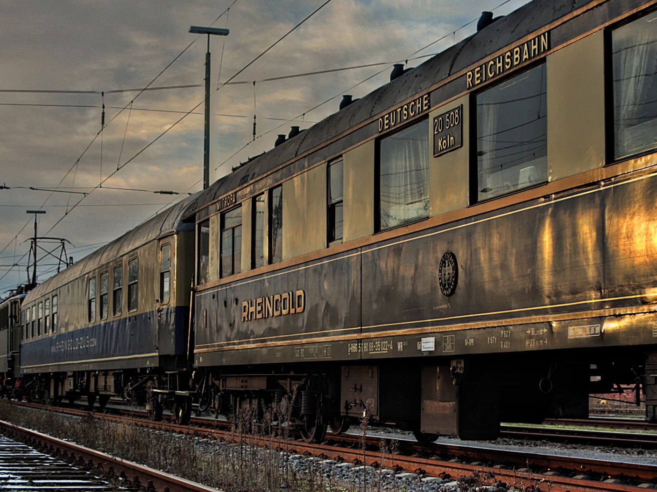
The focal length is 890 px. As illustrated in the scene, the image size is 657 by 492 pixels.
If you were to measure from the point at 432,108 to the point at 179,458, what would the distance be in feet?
15.7

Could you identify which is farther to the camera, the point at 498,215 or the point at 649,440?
the point at 649,440

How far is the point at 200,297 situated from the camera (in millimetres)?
14585

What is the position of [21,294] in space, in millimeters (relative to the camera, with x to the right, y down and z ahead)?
(-12265, 1958, 35728)

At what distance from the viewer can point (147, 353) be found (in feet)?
55.0

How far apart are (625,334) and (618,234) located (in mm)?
687

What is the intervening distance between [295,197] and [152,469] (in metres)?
3.81

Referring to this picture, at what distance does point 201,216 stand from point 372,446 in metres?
5.40

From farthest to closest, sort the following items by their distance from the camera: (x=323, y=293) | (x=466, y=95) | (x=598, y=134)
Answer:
1. (x=323, y=293)
2. (x=466, y=95)
3. (x=598, y=134)

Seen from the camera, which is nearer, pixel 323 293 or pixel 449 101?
pixel 449 101

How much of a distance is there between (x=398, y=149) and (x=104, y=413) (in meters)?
13.5

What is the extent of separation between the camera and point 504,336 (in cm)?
718

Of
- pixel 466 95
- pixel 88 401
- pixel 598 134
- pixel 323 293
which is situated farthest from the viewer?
pixel 88 401

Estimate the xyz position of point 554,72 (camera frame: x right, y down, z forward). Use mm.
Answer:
(1756, -1346, 6868)

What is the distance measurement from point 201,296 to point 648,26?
32.2ft

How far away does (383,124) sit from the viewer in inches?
371

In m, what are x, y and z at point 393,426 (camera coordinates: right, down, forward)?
(0.86, 2.41, 11.79)

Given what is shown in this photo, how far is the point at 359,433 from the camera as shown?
48.1 feet

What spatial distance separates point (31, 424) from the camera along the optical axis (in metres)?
18.2

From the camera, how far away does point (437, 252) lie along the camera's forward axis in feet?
27.0

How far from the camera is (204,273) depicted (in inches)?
577

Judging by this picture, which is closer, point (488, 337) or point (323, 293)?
point (488, 337)

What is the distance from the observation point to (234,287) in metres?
13.2
